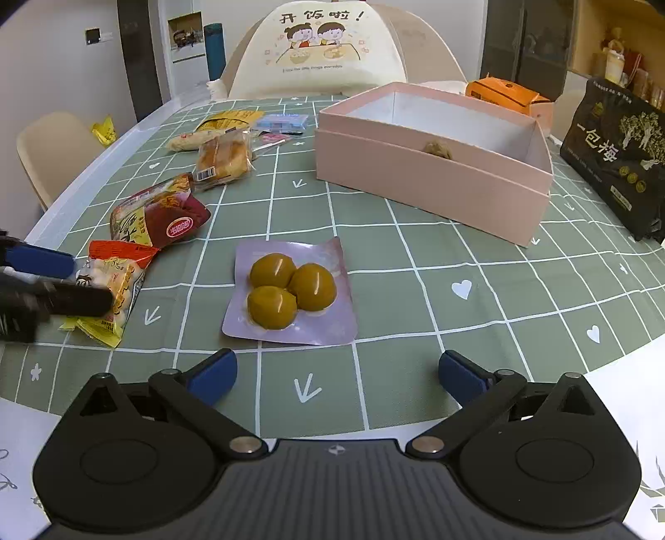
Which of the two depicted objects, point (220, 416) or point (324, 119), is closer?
point (220, 416)

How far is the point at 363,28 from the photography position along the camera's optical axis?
0.472 meters

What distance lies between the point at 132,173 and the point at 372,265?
0.349 m

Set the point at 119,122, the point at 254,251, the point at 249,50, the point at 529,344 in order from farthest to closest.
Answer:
the point at 119,122
the point at 249,50
the point at 254,251
the point at 529,344

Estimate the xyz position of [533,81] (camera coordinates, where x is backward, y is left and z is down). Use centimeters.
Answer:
(-116.4, -106.2, -107.9)

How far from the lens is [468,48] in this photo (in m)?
1.511

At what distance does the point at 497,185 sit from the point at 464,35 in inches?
83.22

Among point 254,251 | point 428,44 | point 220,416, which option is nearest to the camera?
point 220,416

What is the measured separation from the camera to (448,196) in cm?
23.0

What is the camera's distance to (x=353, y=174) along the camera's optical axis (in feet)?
0.861

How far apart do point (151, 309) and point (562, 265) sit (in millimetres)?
311

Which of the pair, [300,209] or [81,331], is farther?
[300,209]

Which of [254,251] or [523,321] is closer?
[523,321]

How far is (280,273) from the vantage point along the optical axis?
0.182 m

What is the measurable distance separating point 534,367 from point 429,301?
0.078m

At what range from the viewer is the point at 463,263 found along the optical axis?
0.679 feet

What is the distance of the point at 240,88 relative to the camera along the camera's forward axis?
0.534m

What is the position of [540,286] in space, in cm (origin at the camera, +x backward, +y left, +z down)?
(-19.1, -14.9, 0.5)

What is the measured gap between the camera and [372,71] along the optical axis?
48.5 cm

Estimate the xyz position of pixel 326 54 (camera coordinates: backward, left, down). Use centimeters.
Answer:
(-49.1, 2.1, -44.3)

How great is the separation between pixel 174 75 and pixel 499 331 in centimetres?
451.8

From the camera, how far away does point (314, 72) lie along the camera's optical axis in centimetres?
50.1

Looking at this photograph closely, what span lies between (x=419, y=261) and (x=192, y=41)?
14.515 ft
